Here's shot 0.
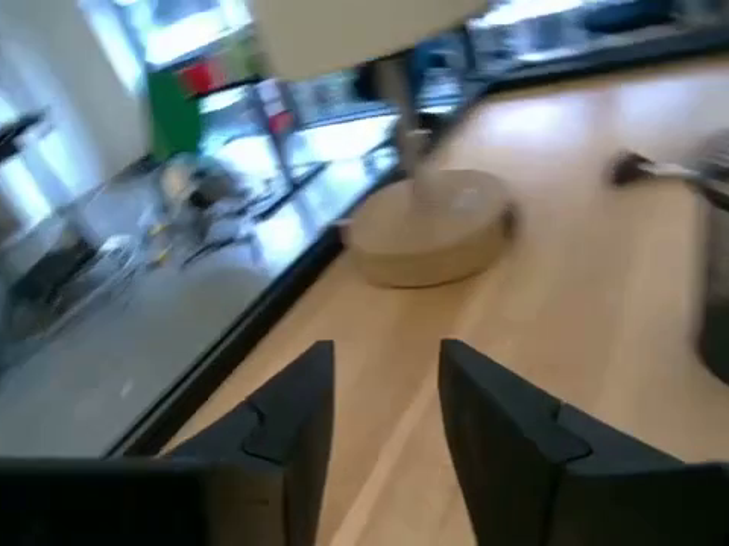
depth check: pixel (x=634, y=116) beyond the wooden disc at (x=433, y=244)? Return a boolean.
True
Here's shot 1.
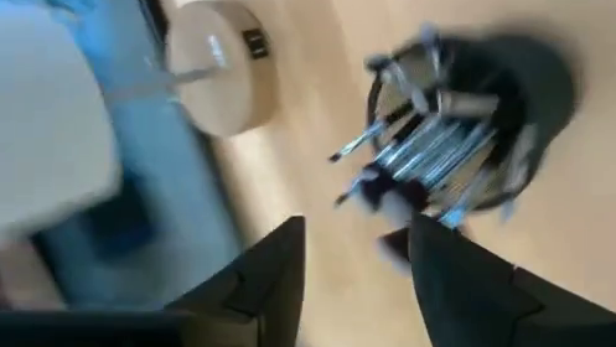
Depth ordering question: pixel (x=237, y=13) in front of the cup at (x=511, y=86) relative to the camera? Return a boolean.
False
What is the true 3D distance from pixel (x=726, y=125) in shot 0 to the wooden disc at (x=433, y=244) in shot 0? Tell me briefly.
Approximately 1.0 ft.
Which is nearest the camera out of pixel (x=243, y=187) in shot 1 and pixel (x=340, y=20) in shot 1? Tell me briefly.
Going with pixel (x=340, y=20) in shot 1.
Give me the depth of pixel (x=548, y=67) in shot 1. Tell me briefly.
Around 0.7 ft.
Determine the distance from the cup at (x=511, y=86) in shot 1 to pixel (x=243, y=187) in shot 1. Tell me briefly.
Somewhere around 1.2 ft.
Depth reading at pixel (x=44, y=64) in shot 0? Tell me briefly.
Looks like 11.9 ft.
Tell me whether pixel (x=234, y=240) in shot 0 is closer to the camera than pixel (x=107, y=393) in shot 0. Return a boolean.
False
